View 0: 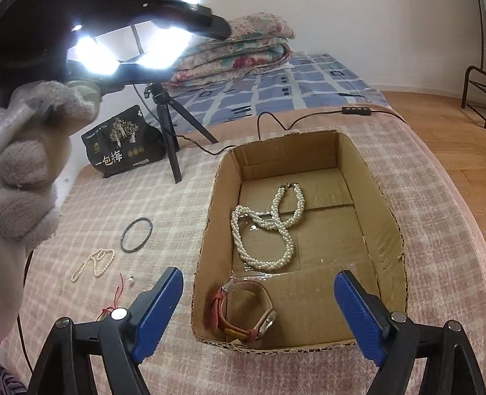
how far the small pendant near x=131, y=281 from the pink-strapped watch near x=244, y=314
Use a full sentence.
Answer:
The actual distance between the small pendant near x=131, y=281 and the pink-strapped watch near x=244, y=314 is close to 17.4 cm.
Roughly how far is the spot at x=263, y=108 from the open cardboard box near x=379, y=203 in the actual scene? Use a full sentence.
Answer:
The segment joining the spot at x=263, y=108 and the open cardboard box near x=379, y=203 has a length of 49.8 cm.
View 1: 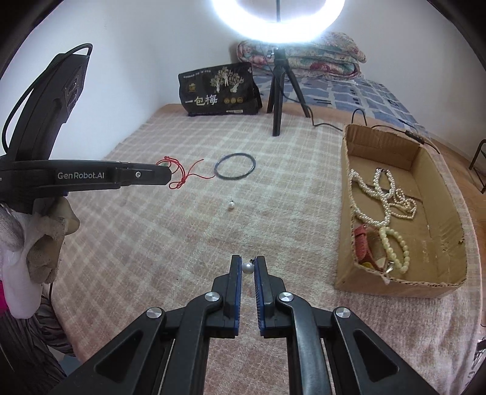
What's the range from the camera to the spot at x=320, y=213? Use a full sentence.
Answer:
From the lens, the spot at x=320, y=213 is about 22.9 cm away.
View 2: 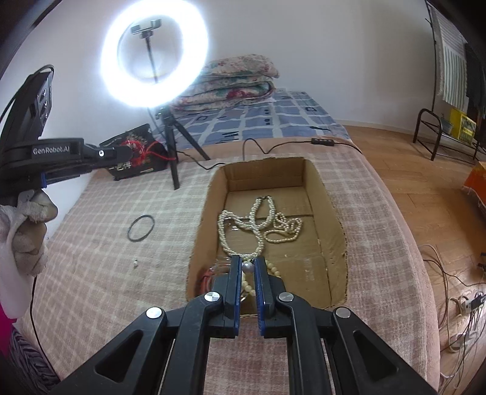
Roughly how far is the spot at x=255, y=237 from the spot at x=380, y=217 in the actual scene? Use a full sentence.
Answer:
The straight-line distance between the spot at x=255, y=237 and the spot at x=380, y=217 is 22.2 cm.
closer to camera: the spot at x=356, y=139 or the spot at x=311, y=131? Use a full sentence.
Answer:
Of the spot at x=356, y=139 and the spot at x=311, y=131, the lower depth value goes to the spot at x=311, y=131.
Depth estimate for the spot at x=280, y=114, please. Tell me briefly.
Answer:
The spot at x=280, y=114 sits 77.0 cm from the camera.
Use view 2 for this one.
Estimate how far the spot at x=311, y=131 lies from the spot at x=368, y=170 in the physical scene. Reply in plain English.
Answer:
Straight-line distance, the spot at x=368, y=170 to the spot at x=311, y=131: 30.4 cm.
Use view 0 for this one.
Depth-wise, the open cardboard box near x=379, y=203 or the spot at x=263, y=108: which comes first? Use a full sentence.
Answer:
Between the open cardboard box near x=379, y=203 and the spot at x=263, y=108, the one more in the foreground is the open cardboard box near x=379, y=203.
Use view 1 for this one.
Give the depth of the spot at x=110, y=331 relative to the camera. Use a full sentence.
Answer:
The spot at x=110, y=331 has a depth from the camera of 15.6 cm.
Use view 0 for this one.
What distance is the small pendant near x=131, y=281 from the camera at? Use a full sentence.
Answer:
Along the camera's viewing axis, the small pendant near x=131, y=281 is 26.7 cm out.
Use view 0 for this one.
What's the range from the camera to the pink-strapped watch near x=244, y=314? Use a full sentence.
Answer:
The depth at the pink-strapped watch near x=244, y=314 is 19.5 cm.
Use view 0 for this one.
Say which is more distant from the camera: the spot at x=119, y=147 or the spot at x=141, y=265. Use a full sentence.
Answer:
Comparing the spot at x=119, y=147 with the spot at x=141, y=265, the object at greater depth is the spot at x=119, y=147.
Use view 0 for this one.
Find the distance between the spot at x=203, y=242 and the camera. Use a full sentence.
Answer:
The camera's distance to the spot at x=203, y=242 comes out to 20.6 cm.
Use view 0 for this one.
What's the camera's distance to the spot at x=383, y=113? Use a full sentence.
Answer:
The range from the camera to the spot at x=383, y=113 is 41.2 cm.
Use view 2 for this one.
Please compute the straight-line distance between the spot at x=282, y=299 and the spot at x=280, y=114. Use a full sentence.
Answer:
The 3D distance between the spot at x=282, y=299 and the spot at x=280, y=114 comes to 86.1 cm.
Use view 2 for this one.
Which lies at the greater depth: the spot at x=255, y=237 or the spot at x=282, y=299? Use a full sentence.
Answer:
Looking at the spot at x=255, y=237 and the spot at x=282, y=299, the one further back is the spot at x=255, y=237.
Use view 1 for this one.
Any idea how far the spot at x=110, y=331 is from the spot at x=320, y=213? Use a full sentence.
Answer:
The distance separating the spot at x=110, y=331 and the spot at x=320, y=213 is roughly 31.9 cm.
